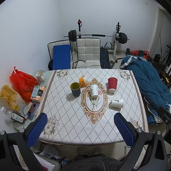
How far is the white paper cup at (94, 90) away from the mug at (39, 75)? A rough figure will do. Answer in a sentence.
The 3D distance between the white paper cup at (94, 90) and the mug at (39, 75) comes to 22 inches.
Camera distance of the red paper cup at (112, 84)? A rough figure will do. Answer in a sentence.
Along the camera's viewing axis, the red paper cup at (112, 84) is 25 inches out.
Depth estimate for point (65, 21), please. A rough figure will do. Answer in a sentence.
The distance between the lens and point (65, 21) is 63 inches.
